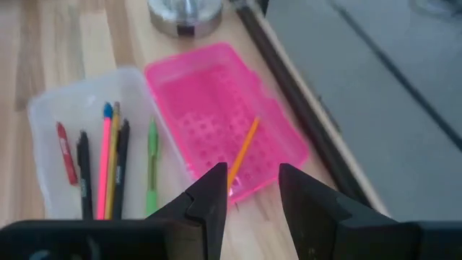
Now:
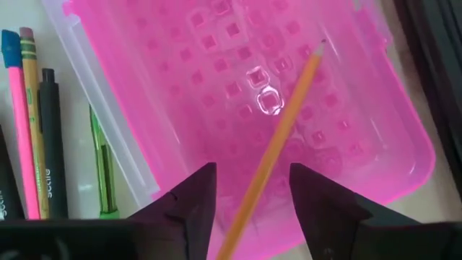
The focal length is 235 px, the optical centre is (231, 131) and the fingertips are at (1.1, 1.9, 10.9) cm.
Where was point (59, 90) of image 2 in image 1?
[130, 130]
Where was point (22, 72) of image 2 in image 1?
[110, 121]
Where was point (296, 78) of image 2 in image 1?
[248, 128]
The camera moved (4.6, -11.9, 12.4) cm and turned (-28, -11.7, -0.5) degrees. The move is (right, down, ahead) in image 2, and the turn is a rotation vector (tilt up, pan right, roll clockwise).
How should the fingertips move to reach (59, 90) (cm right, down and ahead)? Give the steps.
Same point in image 1: (130, 130)
Lens distortion: small
With the camera's turn undone = (130, 130) rotated by (28, 11.7, 0.5) degrees = (175, 8)
Parallax in x = 175 - 59 = 116 px
Pixels from centre = 175 - 231 = -56 px
Depth = (focal length × move right - pixels from centre × move ahead) / parallax = (235 × 4.6 - (-56) × 12.4) / 116 = (1081 - (-694.4)) / 116 = 1775.4 / 116 = 15.3 cm
Right of the camera ≈ -11.4 cm
Down from the camera ≈ -2.7 cm
From the fingertips = (right, down, depth) - fingertips = (-11.4, -2.7, 15.3) - (1.1, 1.9, 10.9) = (-12.5, -4.6, 4.4) cm
Would the fingertips close on that exact spot? no
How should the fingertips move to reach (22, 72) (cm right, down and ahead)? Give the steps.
Same point in image 1: (110, 121)
Lens distortion: small
With the camera's turn undone = (110, 121) rotated by (28, 11.7, 0.5) degrees = (154, -2)
Parallax in x = 154 - 22 = 132 px
Pixels from centre = 154 - 231 = -77 px
Depth = (focal length × move right - pixels from centre × move ahead) / parallax = (235 × 4.6 - (-77) × 12.4) / 132 = (1081 - (-954.8)) / 132 = 2035.8 / 132 = 15.4 cm
Right of the camera ≈ -13.9 cm
Down from the camera ≈ -3.9 cm
From the fingertips = (right, down, depth) - fingertips = (-13.9, -3.9, 15.4) - (1.1, 1.9, 10.9) = (-15.0, -5.8, 4.5) cm
Would the fingertips close on that exact spot? no
